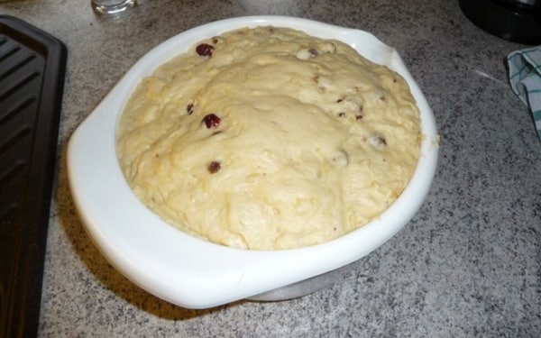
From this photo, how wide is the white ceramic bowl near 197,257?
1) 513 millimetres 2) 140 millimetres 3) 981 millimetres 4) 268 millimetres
4) 268 millimetres
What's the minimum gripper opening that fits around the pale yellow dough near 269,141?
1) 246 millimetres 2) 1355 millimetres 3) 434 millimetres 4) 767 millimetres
1) 246 millimetres
